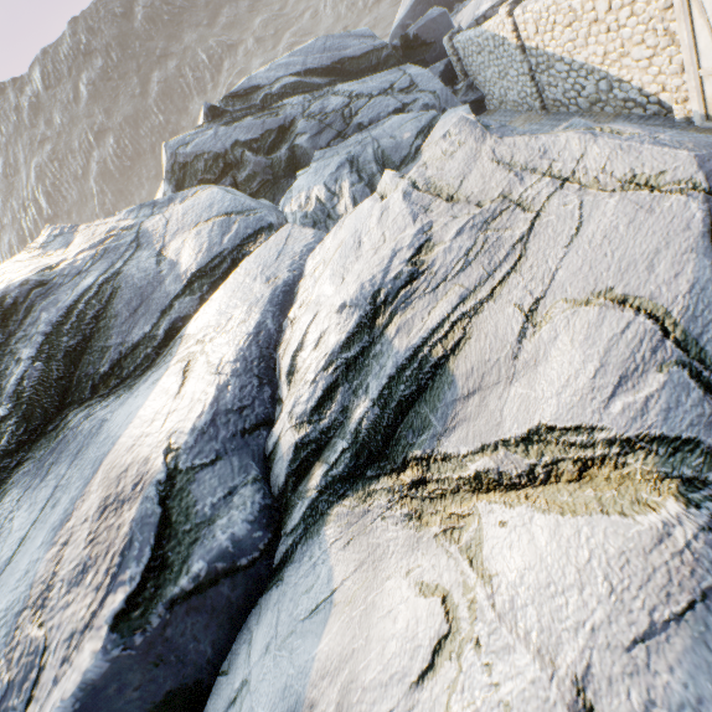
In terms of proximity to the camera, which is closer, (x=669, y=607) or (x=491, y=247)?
(x=669, y=607)

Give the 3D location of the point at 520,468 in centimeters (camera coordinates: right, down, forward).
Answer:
(109, 75, 266)

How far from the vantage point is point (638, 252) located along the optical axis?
2.63 m

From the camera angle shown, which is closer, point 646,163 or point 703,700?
point 703,700

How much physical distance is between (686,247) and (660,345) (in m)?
0.64

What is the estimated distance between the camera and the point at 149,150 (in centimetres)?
7160

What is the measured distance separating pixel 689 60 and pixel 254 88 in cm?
1649

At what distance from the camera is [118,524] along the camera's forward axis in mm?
3998

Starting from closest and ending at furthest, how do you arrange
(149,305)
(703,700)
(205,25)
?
(703,700) < (149,305) < (205,25)

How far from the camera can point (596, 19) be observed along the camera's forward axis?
30.2ft

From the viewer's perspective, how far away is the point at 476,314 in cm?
335

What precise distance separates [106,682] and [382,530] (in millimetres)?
2550

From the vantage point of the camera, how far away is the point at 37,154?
3018 inches

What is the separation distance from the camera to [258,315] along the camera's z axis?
19.2 feet

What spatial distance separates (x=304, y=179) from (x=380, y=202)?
8566mm

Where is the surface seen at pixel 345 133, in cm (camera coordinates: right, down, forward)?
(-41, -818, 1488)

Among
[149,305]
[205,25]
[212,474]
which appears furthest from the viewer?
[205,25]

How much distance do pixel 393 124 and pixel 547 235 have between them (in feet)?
35.8

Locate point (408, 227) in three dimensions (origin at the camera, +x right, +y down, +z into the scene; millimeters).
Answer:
(556, -1363, 4299)

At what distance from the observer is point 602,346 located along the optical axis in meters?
2.53

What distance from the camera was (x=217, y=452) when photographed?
14.7ft

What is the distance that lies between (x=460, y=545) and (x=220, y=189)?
1180cm

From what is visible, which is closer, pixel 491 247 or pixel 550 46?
pixel 491 247
